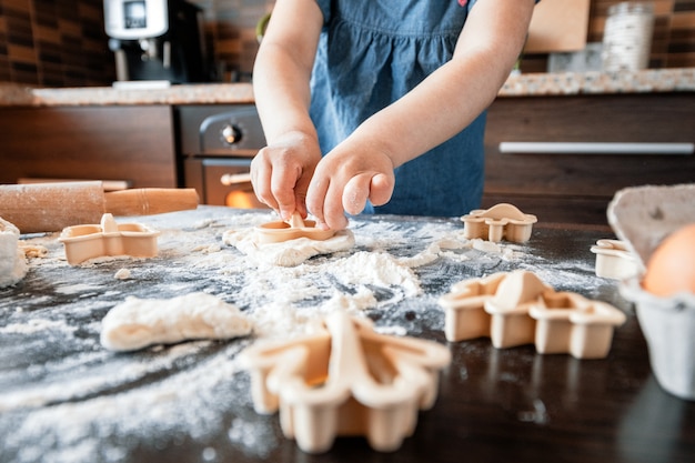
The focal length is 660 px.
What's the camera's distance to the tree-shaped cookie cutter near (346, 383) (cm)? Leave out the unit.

27.5

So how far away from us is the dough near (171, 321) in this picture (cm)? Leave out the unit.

34.4

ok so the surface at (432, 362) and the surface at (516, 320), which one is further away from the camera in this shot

surface at (516, 320)

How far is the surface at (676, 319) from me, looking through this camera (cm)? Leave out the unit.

28.8

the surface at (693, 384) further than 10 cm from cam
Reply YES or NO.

YES

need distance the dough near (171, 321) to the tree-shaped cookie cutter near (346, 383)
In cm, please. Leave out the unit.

11.6

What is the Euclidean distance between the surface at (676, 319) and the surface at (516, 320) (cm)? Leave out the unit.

7.5

